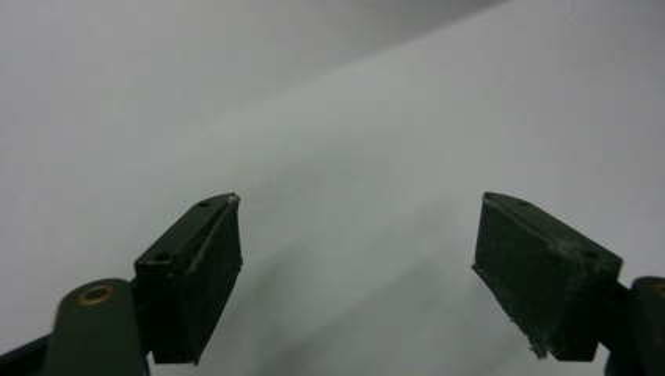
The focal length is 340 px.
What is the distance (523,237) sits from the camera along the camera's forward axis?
0.08m

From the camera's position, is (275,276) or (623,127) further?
(623,127)

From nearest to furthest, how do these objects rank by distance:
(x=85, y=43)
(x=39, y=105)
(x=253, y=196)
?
(x=253, y=196), (x=39, y=105), (x=85, y=43)

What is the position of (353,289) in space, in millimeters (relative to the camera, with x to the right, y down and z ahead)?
(7, 34, 116)

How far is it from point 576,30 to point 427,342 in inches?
8.17

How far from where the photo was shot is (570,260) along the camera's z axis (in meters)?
0.07

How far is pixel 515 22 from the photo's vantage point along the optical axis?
8.08 inches

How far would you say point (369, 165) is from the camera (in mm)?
145

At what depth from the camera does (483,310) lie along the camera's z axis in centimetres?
11.3

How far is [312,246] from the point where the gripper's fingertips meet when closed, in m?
0.02

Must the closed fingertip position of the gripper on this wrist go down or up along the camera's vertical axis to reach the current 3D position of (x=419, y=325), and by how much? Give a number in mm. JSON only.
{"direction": "down", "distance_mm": 37}

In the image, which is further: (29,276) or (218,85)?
(218,85)

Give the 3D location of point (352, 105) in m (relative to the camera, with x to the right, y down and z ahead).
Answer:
(0.009, -0.040, 0.164)

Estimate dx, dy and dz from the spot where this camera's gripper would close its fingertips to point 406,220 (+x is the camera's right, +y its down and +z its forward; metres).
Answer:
(0.019, 0.005, 0.018)

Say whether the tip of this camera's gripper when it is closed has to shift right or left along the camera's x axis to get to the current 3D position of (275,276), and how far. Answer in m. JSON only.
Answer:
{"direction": "left", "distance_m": 0.029}

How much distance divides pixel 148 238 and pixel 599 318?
0.434 feet

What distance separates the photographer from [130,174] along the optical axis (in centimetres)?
13.8

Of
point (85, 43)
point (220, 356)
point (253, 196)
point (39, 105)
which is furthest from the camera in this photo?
point (85, 43)

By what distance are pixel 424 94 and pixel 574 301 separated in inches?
4.92

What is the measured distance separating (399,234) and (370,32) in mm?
127

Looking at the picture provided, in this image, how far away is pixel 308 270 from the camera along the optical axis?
120 millimetres

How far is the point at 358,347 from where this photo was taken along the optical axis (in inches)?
4.20

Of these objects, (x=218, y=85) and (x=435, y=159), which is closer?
(x=435, y=159)

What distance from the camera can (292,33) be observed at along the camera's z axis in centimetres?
19.3

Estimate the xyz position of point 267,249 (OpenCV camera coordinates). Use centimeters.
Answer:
(-2.4, 2.2, 12.3)

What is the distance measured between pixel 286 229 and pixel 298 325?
35 millimetres

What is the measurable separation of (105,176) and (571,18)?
271mm
